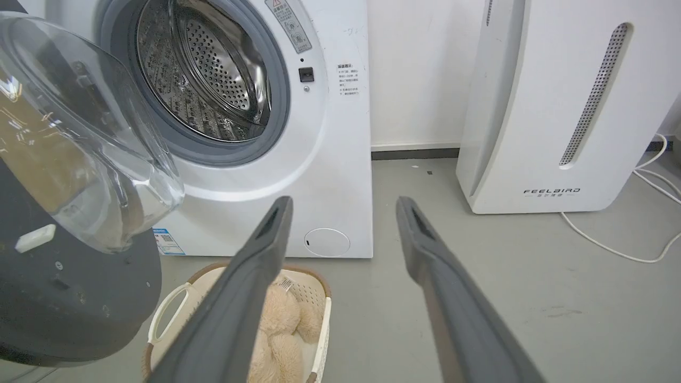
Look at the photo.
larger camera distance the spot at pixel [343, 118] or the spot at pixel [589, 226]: spot at pixel [589, 226]
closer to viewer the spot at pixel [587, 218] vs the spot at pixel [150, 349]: spot at pixel [150, 349]
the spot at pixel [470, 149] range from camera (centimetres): 74.9
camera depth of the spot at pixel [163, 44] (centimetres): 70.2
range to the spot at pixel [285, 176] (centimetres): 54.4
